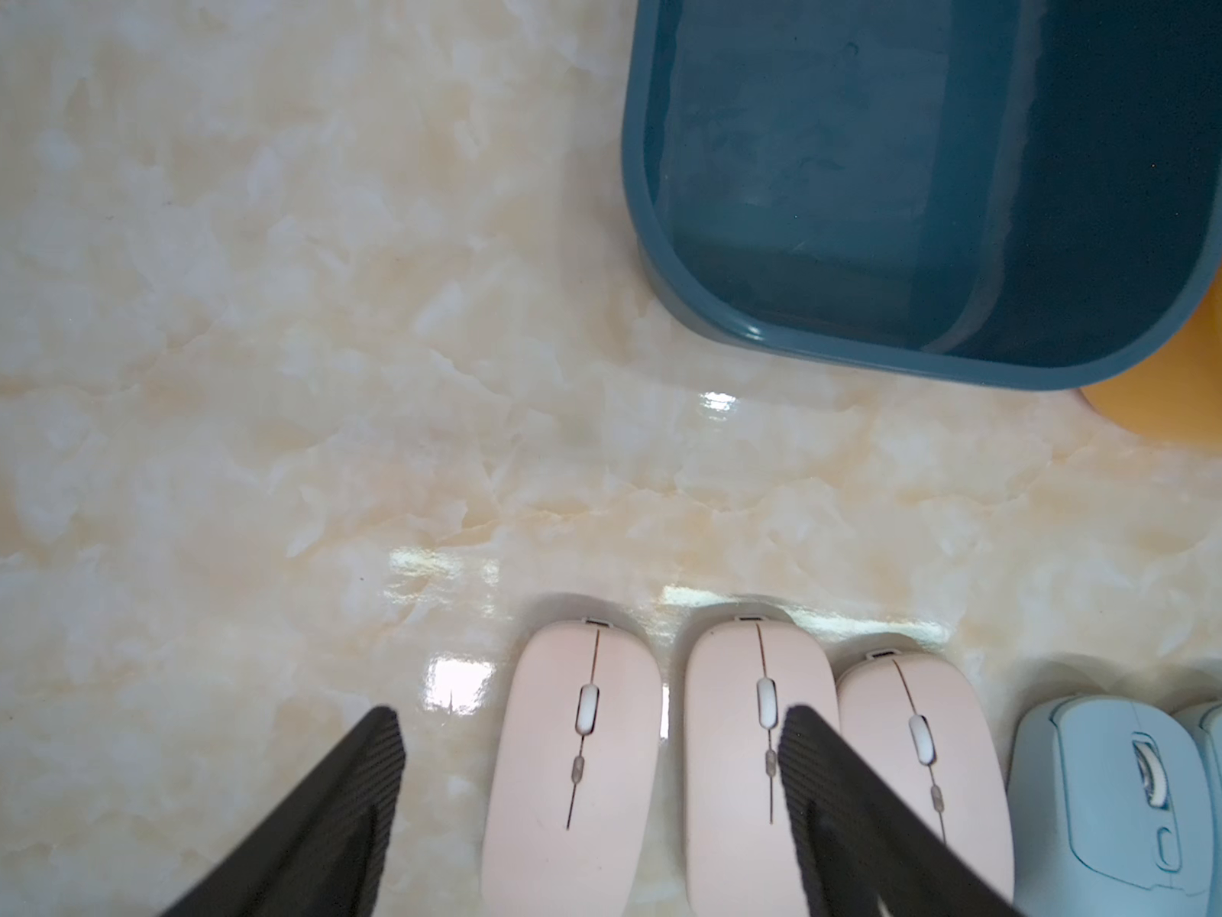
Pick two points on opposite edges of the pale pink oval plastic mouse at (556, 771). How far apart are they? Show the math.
Real size ≈ 5.6 cm
Opposite edges: (496, 761), (651, 788)
Apparent size = √((651 − 496)² + (788 − 761)²) = 157 px
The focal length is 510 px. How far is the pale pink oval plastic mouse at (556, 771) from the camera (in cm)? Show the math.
Depth = focal length × real size / apparent size = 510 × 5.6 / 157 = 18.2 cm
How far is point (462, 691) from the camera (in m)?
0.202
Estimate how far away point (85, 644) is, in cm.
19.6
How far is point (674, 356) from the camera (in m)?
0.199
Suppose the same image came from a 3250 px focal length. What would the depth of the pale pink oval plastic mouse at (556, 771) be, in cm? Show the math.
Depth = focal length × real size / apparent size = 3250 × 5.6 / 157 = 115.9 cm
